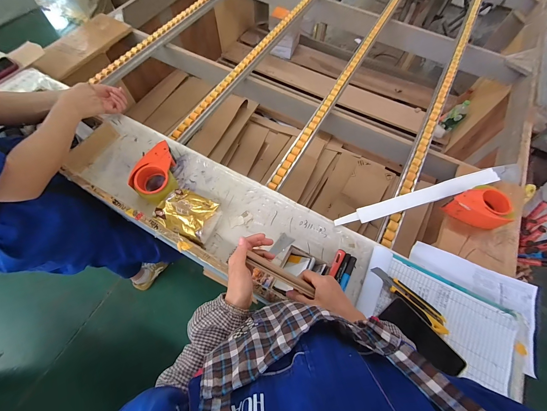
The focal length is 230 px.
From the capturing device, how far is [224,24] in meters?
1.754

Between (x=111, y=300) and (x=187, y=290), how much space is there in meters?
0.432

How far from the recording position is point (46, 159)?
511mm

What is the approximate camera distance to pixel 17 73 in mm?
817

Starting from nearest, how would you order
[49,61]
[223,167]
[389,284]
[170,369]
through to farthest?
[170,369] < [389,284] < [223,167] < [49,61]

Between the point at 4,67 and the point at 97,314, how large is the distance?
3.992 ft

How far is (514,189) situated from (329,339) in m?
0.792

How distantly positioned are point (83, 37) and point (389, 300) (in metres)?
1.483

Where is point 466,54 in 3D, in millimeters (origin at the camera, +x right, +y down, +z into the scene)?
(1342, -1044, 1619)

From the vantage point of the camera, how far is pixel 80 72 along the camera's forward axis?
96.7 cm

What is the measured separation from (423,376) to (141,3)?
1.729m

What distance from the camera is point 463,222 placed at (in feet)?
2.115

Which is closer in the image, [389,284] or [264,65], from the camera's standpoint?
[389,284]

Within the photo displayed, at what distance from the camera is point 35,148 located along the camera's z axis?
0.489 metres

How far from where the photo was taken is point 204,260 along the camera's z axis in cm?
49.7

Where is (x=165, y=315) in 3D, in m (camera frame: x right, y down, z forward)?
(-0.619, 0.628, 1.337)

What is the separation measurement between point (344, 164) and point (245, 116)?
68.0cm

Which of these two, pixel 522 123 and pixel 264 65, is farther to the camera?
pixel 264 65

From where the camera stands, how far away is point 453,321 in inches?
19.63

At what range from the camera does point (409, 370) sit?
0.234m

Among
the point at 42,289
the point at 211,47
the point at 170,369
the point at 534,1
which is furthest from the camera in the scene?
the point at 211,47

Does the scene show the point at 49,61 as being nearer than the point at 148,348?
Yes

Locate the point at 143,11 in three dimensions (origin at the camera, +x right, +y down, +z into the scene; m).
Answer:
(-0.669, -0.998, 1.202)
